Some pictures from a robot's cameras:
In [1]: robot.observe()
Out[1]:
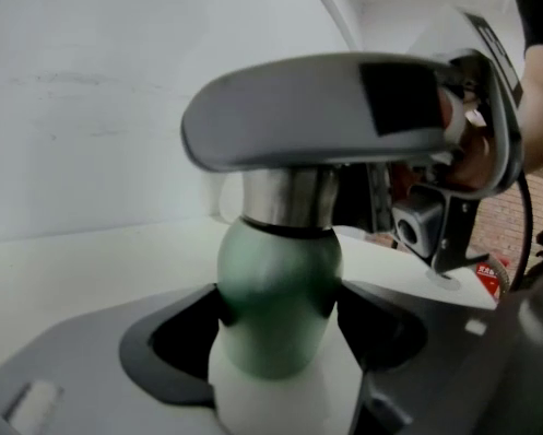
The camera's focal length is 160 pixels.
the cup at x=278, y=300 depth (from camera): 0.081 meters
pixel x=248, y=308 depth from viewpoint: 0.086 meters
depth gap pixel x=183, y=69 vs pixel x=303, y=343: 0.170 meters
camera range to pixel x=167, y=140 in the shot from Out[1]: 0.301 meters
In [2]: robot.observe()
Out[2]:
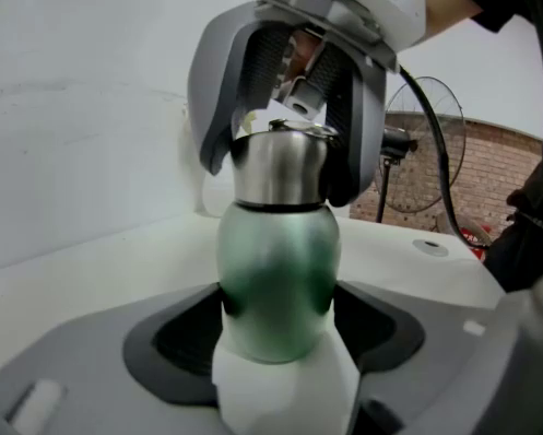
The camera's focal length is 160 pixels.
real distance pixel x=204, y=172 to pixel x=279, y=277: 0.406 meters
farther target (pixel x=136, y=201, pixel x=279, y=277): Pixel x=136, y=201
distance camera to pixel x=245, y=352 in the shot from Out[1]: 0.098 meters
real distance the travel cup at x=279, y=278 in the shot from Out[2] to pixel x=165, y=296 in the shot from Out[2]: 0.065 meters
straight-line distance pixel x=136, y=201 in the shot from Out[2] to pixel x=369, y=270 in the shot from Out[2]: 0.425 meters
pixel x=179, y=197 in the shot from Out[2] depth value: 0.371 meters
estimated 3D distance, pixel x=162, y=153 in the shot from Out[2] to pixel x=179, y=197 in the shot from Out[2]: 0.111 meters
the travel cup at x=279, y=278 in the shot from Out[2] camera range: 0.082 meters
